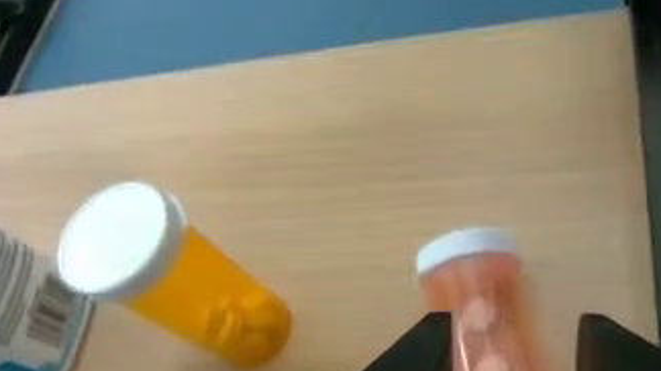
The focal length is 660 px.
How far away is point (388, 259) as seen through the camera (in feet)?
0.59

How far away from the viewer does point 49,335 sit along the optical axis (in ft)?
0.64

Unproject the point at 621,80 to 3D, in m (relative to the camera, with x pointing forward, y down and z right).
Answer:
(0.180, -0.031, 0.083)

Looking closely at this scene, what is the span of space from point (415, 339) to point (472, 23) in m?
0.36

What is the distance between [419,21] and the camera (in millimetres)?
439

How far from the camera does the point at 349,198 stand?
19.5cm

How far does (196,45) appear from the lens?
0.52 meters

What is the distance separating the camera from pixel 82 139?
258 mm

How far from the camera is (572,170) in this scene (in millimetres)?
171

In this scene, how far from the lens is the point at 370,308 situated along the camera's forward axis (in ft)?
0.57

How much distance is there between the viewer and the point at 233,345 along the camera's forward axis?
0.550ft

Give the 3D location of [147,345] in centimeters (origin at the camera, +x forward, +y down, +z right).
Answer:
(19.5, 4.5, -5.0)

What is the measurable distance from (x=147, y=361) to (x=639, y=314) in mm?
132

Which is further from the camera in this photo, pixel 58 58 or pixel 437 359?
pixel 58 58

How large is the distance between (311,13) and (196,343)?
35.9 cm

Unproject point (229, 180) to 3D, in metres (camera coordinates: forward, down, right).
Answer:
(0.218, -0.001, -0.030)

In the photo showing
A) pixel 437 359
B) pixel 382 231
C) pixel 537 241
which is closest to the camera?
pixel 437 359

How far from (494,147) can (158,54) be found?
1.299 ft

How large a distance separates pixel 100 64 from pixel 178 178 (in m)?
0.36

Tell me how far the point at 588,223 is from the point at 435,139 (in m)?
0.05

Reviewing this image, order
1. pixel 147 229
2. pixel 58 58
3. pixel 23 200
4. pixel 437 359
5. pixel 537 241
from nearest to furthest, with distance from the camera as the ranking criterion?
pixel 437 359, pixel 147 229, pixel 537 241, pixel 23 200, pixel 58 58

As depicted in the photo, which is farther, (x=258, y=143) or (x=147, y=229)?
(x=258, y=143)

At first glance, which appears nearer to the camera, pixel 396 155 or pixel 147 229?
pixel 147 229
